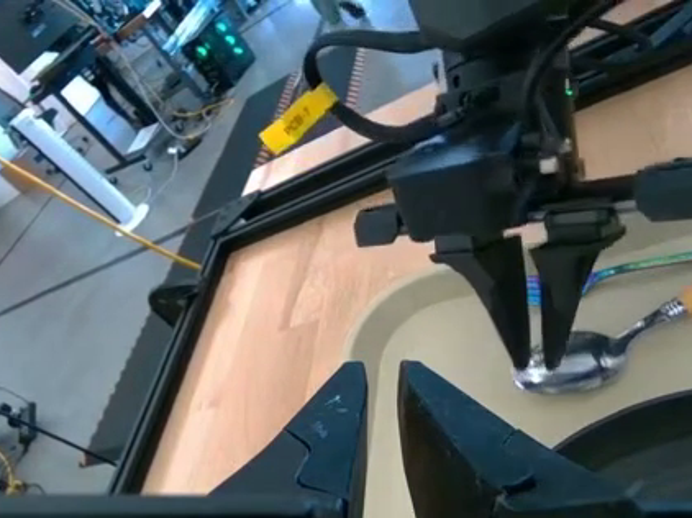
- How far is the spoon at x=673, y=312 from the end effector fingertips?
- Approximately 10.2 inches
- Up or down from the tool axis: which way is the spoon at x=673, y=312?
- Down
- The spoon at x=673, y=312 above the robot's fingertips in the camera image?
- Yes
